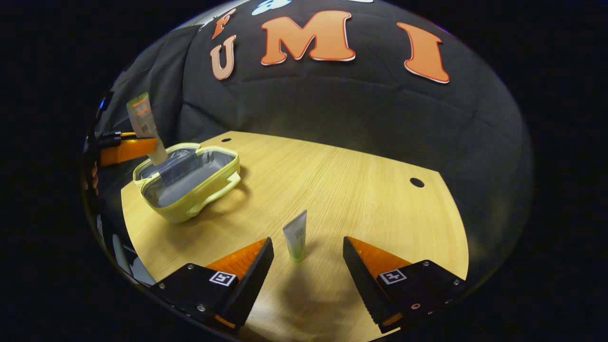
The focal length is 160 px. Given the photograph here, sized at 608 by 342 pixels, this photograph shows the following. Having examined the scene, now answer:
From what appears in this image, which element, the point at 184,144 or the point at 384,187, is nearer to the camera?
the point at 384,187

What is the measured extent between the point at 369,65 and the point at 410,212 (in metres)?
0.491

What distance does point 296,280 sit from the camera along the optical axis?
7.23 inches

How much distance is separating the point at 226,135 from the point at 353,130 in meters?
0.668

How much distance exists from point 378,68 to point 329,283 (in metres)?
0.609

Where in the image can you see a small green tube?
[296,236]

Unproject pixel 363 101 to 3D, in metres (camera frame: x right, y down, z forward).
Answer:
(0.189, -0.276, 0.425)

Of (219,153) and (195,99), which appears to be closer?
(219,153)

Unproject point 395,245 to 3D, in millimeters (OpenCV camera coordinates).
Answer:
(173, 155, 231)

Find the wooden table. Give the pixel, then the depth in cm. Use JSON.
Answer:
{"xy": [351, 190], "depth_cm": 37.8}

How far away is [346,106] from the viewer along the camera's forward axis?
46.4 cm

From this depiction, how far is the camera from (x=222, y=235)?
249 millimetres

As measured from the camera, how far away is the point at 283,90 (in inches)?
20.10

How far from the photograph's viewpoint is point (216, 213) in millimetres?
293

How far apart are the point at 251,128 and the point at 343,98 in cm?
49.2

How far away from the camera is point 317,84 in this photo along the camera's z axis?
17.65 inches

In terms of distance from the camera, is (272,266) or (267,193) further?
(267,193)

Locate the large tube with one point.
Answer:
[142, 126]

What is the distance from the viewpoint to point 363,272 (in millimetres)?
80

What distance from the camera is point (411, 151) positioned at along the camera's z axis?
1.506 ft
